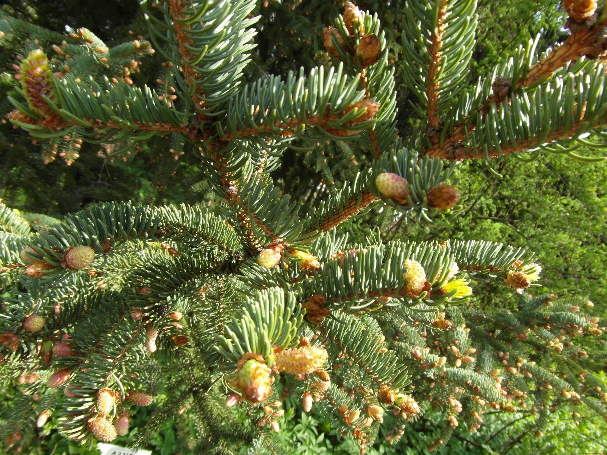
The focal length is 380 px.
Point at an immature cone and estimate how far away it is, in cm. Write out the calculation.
Position in the image: (39, 87)
Endpoints: (31, 51), (48, 127)
Apparent size = sqrt((48 - 31)^2 + (127 - 51)^2) = 78 px
Actual size ≈ 2.8 cm
Distance from the camera = focal length * actual size / apparent size = 380 * 2.8 / 78 = 13.6 cm
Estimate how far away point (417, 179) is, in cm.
13.2
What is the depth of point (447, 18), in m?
0.151
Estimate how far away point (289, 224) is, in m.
0.196
